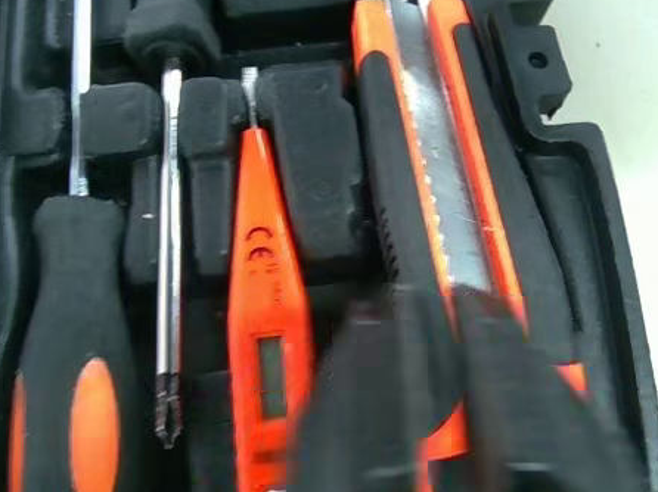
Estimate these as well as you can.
**At what distance from the camera does the slim red tester screwdriver at column 269, row 360 appear? In millimetres, please. Leave out the unit.**
122

**The surface at column 394, row 401 to the orange-black utility knife at column 438, row 170, how far? In millimetres, please. Leave out the unit.**
71

**Please compute the straight-line distance between the surface at column 210, row 307 and the slim red tester screwdriver at column 269, row 360. In millimetres, please. Leave out the unit.**
22

**From the surface at column 248, row 83, how far is the surface at column 552, row 252? In millimetres, please. Leave out the unit.**
84

